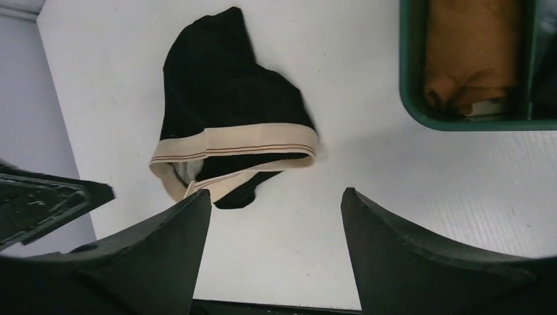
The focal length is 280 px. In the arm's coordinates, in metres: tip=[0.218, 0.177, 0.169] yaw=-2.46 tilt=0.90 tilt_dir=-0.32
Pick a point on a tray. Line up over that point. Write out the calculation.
Tray: at (460, 122)
Spot straight below the gripper: (365, 152)
Error right in the image ≈ 0.079 m
Error up in the image ≈ 0.034 m
Image right, in the arm's axes = (cos(yaw), sin(yaw)) = (cos(-2.46), sin(-2.46)) = (-0.777, -0.630)
Image up, in the arm's axes = (-sin(yaw), cos(yaw)) = (0.630, -0.777)
Move = error right * image right + error up * image up = 0.079 * (-0.777, -0.630) + 0.034 * (0.630, -0.777) = (-0.040, -0.076) m
Target = tip + move = (0.218, 0.177) + (-0.040, -0.076) = (0.178, 0.101) m
Length of the move = sqrt((-0.040)^2 + (-0.076)^2) = 0.086 m
Lined up already (within 0.02 m)? 0.086 >= 0.02, so no
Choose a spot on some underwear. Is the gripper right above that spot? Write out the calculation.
Underwear: at (226, 98)
Spot straight below the gripper: (365, 152)
Error right in the image ≈ -0.173 m
Error up in the image ≈ 0.057 m
Image right, in the arm's axes = (cos(yaw), sin(yaw)) = (cos(-2.46), sin(-2.46)) = (-0.777, -0.630)
Image up, in the arm's axes = (-sin(yaw), cos(yaw)) = (0.630, -0.777)
Move = error right * image right + error up * image up = -0.173 * (-0.777, -0.630) + 0.057 * (0.630, -0.777) = (0.170, 0.065) m
Target = tip + move = (0.218, 0.177) + (0.170, 0.065) = (0.388, 0.242) m
Length of the move = sqrt(0.170^2 + 0.065^2) = 0.182 m
Lined up (within 0.02 m)? 0.182 >= 0.02, so no
